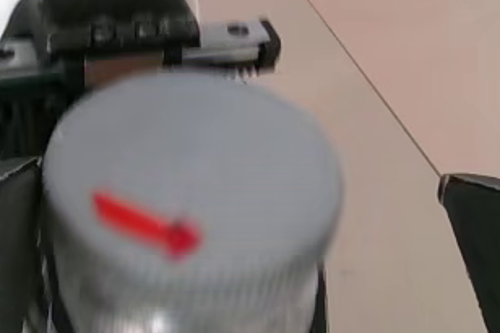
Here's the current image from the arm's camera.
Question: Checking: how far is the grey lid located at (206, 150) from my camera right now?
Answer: 10.1 centimetres

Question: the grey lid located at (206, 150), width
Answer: 4.4 centimetres

